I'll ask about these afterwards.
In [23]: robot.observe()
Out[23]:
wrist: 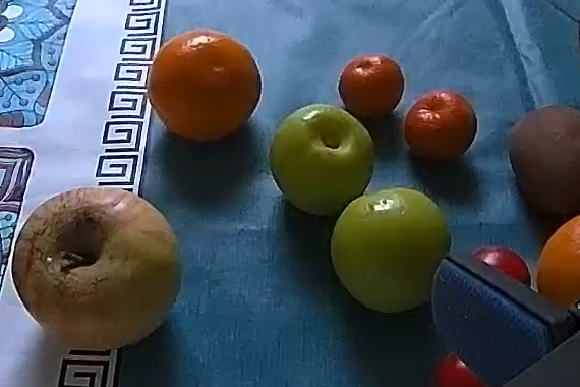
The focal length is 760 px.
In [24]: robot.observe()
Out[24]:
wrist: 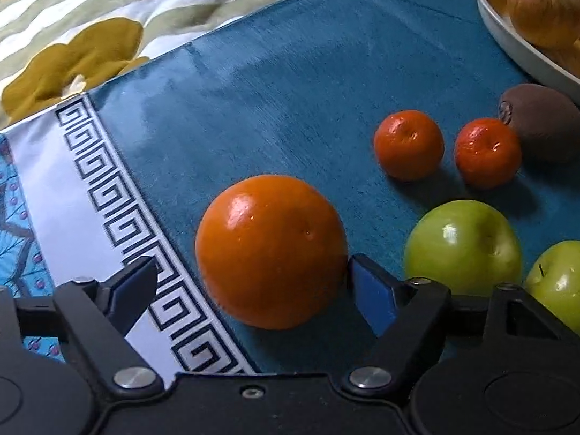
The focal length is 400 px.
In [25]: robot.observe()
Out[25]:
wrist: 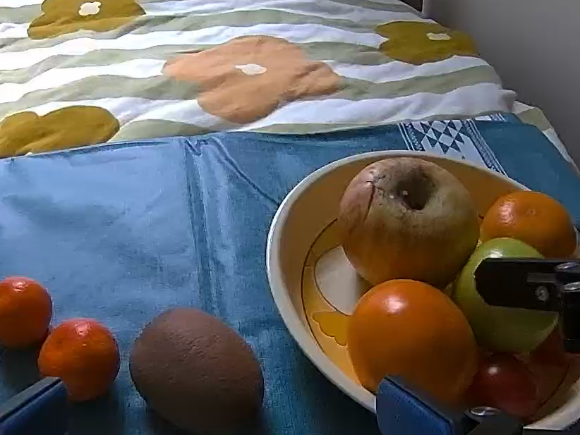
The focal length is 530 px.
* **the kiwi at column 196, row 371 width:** 0.063 meters
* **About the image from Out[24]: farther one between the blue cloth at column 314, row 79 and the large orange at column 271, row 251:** The blue cloth
